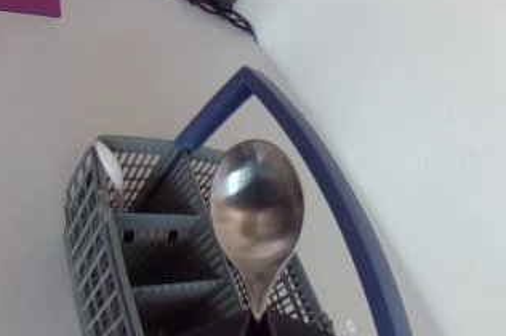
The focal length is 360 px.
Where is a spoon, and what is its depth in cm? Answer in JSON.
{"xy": [257, 208], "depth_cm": 9.4}
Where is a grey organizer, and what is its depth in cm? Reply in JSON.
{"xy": [128, 229], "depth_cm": 23.2}
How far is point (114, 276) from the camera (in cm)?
18.9
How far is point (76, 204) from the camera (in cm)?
24.5
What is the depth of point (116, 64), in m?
0.477
